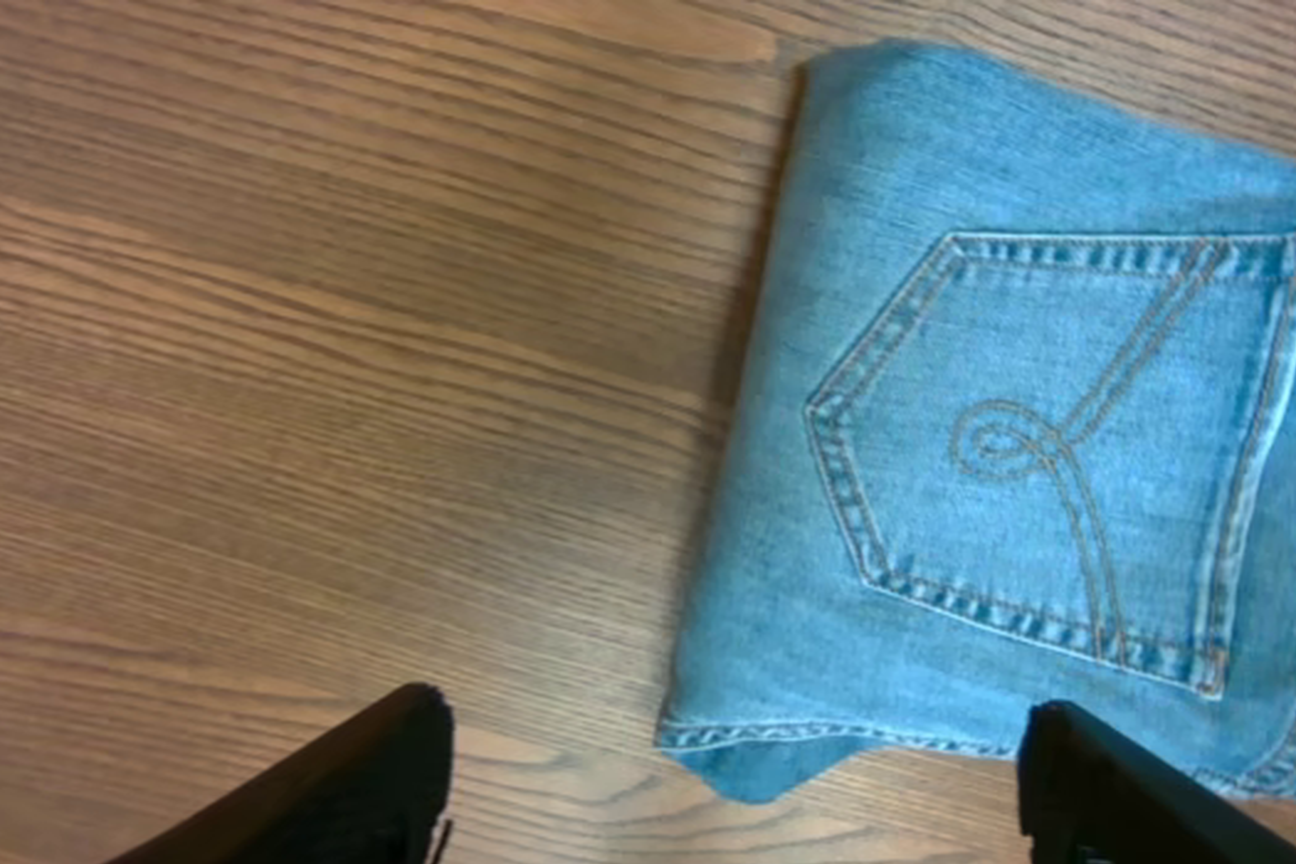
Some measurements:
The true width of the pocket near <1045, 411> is 13.7 cm.
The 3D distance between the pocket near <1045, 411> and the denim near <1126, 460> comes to 3.1 cm.
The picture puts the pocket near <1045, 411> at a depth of 23.9 cm.
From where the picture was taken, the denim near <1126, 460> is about 24.4 cm away.
